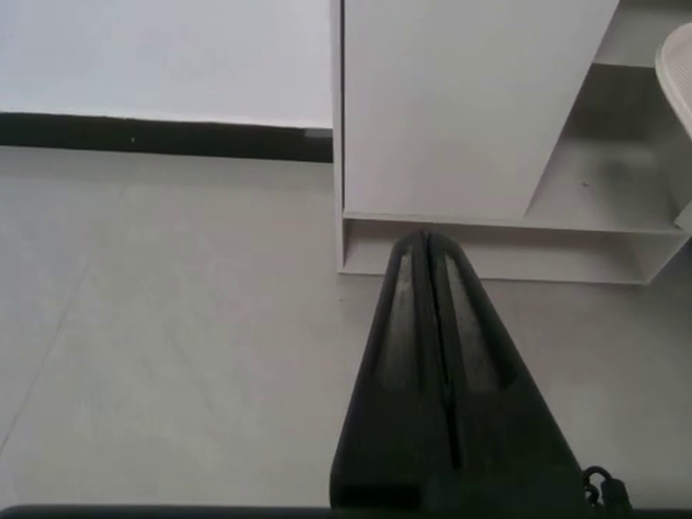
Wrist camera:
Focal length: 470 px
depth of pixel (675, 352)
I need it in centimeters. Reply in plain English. Estimated at 70.0 centimeters.
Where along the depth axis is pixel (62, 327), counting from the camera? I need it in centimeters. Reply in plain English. 71.4 centimeters, roughly.
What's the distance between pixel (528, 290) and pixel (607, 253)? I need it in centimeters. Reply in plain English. My estimate is 16.9 centimeters.
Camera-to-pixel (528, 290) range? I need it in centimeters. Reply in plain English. 76.6 centimeters, roughly.
